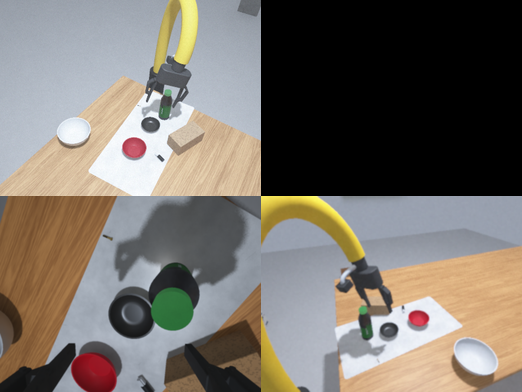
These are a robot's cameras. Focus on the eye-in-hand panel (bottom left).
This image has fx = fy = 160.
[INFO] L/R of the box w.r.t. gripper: Right
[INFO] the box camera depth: 0.23 m
